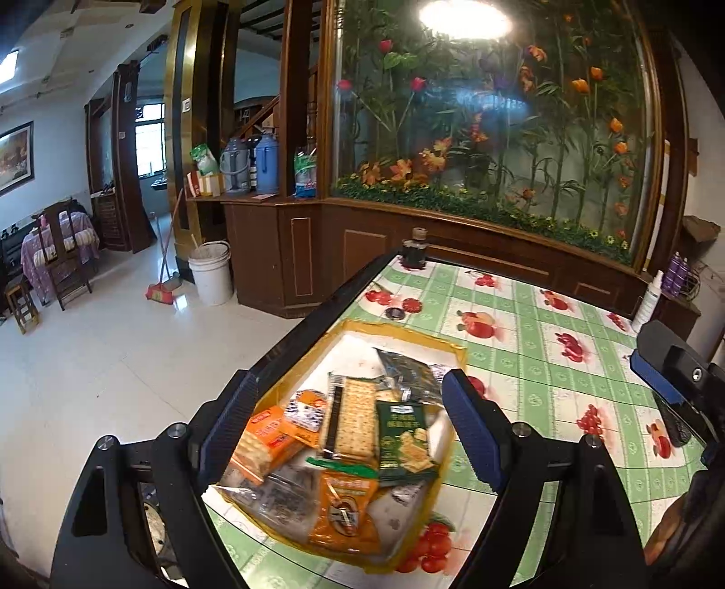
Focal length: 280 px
Farther one, the desk at [544, 363] or the silver packet at [403, 369]? the desk
depth from camera for pixel [318, 263]
Round it. 161 centimetres
From the camera's point of view, is pixel [404, 282] or pixel [147, 127] farther away? pixel [147, 127]
I'd like the distance from the camera to pixel [127, 377]. Round it. 116 centimetres
Is it the case that pixel [205, 277] lies farther from the camera than pixel [403, 191]? yes
